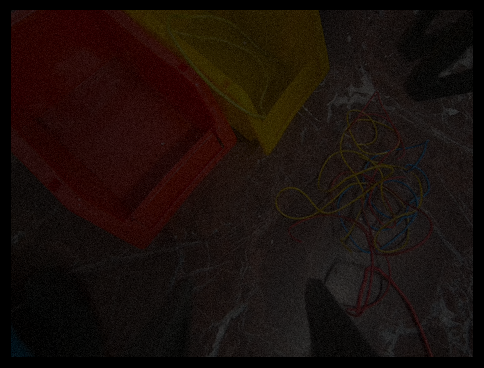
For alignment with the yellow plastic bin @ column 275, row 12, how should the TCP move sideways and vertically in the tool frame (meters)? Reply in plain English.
0.028 m right and 0.110 m up to line up with the yellow plastic bin @ column 275, row 12.

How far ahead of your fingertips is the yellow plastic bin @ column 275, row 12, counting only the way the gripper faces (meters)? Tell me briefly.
0.208 m in the pointing direction.

